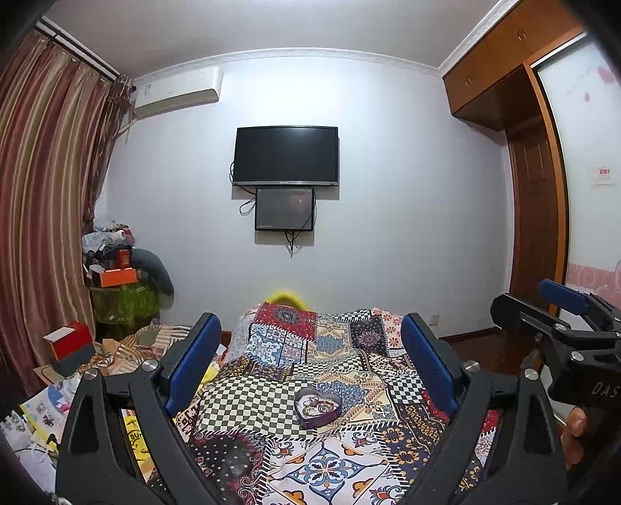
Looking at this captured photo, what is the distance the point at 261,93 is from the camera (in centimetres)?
154.9

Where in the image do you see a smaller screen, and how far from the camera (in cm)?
(284, 209), 155.2 cm

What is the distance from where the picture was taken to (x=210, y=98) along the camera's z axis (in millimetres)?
1503

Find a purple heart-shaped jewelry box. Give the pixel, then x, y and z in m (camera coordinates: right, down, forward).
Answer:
(317, 406), at (0.013, 0.320, 0.417)

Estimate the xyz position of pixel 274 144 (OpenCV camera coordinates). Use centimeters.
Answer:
(-25.2, -73.3, 152.0)

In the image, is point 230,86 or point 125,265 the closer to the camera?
point 125,265

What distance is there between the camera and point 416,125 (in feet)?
5.282

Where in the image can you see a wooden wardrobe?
[536,202]

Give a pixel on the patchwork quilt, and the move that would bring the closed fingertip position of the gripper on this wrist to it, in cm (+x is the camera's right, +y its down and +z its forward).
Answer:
(248, 392), offset (-13.7, 27.9, 31.8)

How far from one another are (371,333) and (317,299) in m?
0.806

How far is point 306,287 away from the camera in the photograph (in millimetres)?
1680

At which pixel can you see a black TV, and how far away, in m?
[285,155], 1.529 m

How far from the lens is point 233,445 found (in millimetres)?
293

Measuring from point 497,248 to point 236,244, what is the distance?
2250mm

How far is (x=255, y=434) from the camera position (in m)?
0.330

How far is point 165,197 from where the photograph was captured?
1.578 meters

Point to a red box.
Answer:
(70, 342)

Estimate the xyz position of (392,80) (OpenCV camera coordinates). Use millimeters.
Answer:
(694, -1450, 1572)

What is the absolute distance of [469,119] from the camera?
1.569m

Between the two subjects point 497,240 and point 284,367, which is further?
point 497,240

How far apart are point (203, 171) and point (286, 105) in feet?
2.619

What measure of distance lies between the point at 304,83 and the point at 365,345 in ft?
6.039
